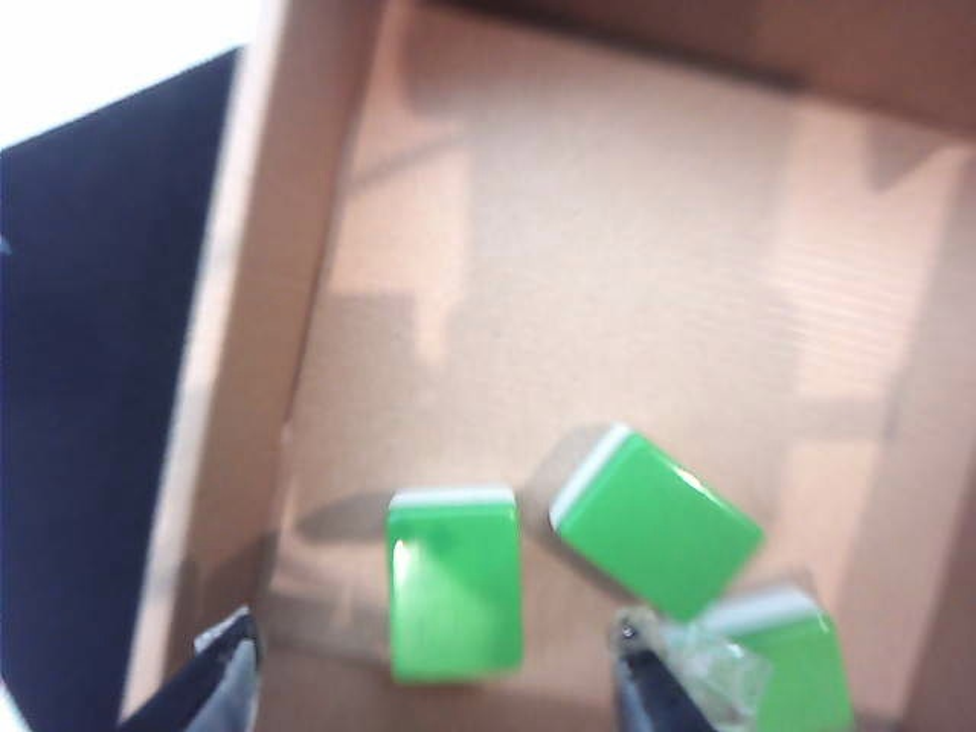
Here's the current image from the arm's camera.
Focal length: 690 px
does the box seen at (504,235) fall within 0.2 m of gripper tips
yes
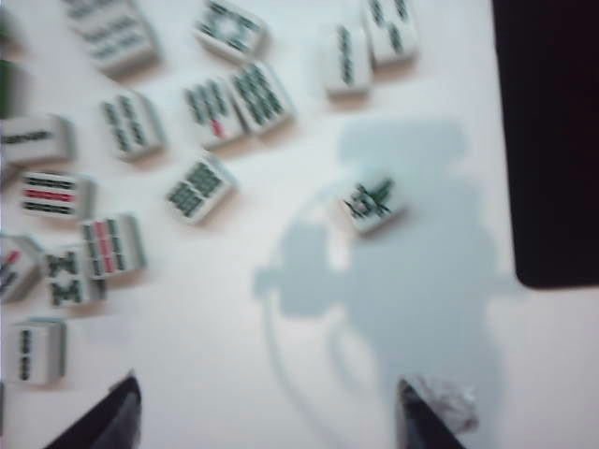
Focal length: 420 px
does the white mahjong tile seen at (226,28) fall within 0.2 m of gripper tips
no
